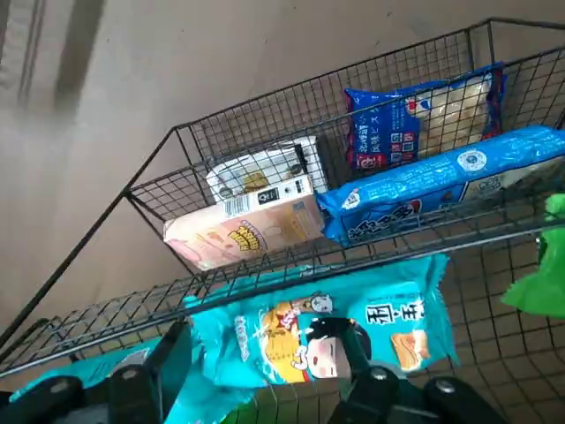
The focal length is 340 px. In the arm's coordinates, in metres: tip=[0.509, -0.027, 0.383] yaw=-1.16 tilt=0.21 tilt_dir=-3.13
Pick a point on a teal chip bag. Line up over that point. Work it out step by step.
Teal chip bag: pixel (309, 341)
Going straight down, the gripper lands at: (264, 333)
Offset right in the picture ~ 0.021 m
Offset up in the picture ~ -0.002 m
Picture right, in the arm's axes = (cos(yaw), sin(yaw)) = (cos(-1.16), sin(-1.16)) = (0.399, -0.917)
Picture up, in the arm's axes = (-sin(yaw), cos(yaw)) = (0.917, 0.399)
Move = offset right * picture right + offset up * picture up = 0.021 * (0.399, -0.917) + (-0.002) * (0.917, 0.399) = (0.007, -0.020) m
Target = tip + move = (0.509, -0.027) + (0.007, -0.020) = (0.516, -0.047) m
Distance to move = sqrt(0.007**2 + (-0.020)**2) = 0.021 m
Lined up to begin with (within 0.02 m)? 0.021 >= 0.02, so no
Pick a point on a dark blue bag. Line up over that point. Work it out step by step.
Dark blue bag: pixel (388, 129)
Going straight down, the gripper lands at: (264, 333)
Offset right in the picture ~ 0.113 m
Offset up in the picture ~ 0.069 m
Picture right, in the arm's axes = (cos(yaw), sin(yaw)) = (cos(-1.16), sin(-1.16)) = (0.399, -0.917)
Picture up, in the arm's axes = (-sin(yaw), cos(yaw)) = (0.917, 0.399)
Move = offset right * picture right + offset up * picture up = 0.113 * (0.399, -0.917) + 0.069 * (0.917, 0.399) = (0.108, -0.076) m
Target = tip + move = (0.509, -0.027) + (0.108, -0.076) = (0.617, -0.103) m
Distance to move = sqrt(0.108**2 + (-0.076)**2) = 0.132 m
Lined up to begin with (within 0.02 m)? 0.132 >= 0.02, so no
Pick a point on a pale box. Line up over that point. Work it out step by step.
Pale box: pixel (248, 225)
Going straight down, the gripper lands at: (264, 333)
Offset right in the picture ~ -0.041 m
Offset up in the picture ~ -0.014 m (measured in the arm's xy plane; from this camera angle, the point appears above the landing spot)
Picture right, in the arm's axes = (cos(yaw), sin(yaw)) = (cos(-1.16), sin(-1.16)) = (0.399, -0.917)
Picture up, in the arm's axes = (-sin(yaw), cos(yaw)) = (0.917, 0.399)
Move = offset right * picture right + offset up * picture up = -0.041 * (0.399, -0.917) + (-0.014) * (0.917, 0.399) = (-0.029, 0.032) m
Target = tip + move = (0.509, -0.027) + (-0.029, 0.032) = (0.480, 0.005) m
Distance to move = sqrt((-0.029)**2 + 0.032**2) = 0.043 m
Lined up to begin with (within 0.02 m)? 0.043 >= 0.02, so no
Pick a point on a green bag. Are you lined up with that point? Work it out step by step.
Green bag: pixel (543, 283)
Going straight down, the gripper lands at: (264, 333)
Offset right in the picture ~ 0.117 m
Offset up in the picture ~ 0.028 m
Picture right, in the arm's axes = (cos(yaw), sin(yaw)) = (cos(-1.16), sin(-1.16)) = (0.399, -0.917)
Picture up, in the arm's axes = (-sin(yaw), cos(yaw)) = (0.917, 0.399)
Move = offset right * picture right + offset up * picture up = 0.117 * (0.399, -0.917) + 0.028 * (0.917, 0.399) = (0.072, -0.096) m
Target = tip + move = (0.509, -0.027) + (0.072, -0.096) = (0.581, -0.123) m
Distance to move = sqrt(0.072**2 + (-0.096)**2) = 0.120 m
Lined up (within 0.02 m)? 0.120 >= 0.02, so no
